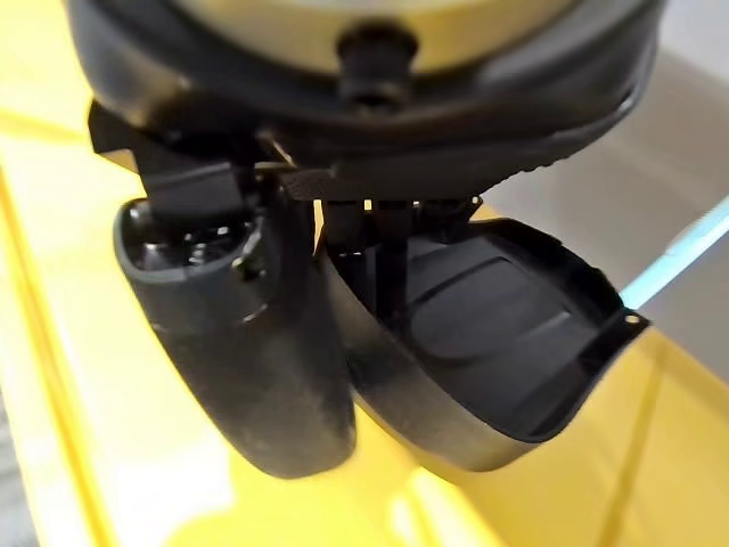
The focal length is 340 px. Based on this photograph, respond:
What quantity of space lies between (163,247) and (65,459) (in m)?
0.100

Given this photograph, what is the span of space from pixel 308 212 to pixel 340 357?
3.5 cm

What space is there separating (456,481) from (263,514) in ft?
0.267

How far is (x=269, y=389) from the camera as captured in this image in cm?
6.9

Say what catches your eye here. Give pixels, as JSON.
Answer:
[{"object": "black plastic shell", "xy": [491, 341]}]

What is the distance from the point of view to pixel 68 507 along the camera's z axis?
3.89 inches

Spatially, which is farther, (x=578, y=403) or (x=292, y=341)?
(x=578, y=403)

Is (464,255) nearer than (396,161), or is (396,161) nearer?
(396,161)

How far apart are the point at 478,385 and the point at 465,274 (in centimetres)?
5.6

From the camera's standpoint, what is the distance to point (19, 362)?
0.120 m

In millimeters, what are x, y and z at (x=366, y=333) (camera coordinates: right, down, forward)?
(0, 13, 95)

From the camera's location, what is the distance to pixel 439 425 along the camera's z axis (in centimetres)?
9.9

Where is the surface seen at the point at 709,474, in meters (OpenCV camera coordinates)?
(0.217, 0.119, 0.211)

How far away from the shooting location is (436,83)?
0.148ft

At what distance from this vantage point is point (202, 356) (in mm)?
60

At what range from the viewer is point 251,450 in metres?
0.081

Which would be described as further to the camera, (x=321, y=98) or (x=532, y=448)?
(x=532, y=448)

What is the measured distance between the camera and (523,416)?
11.6 cm
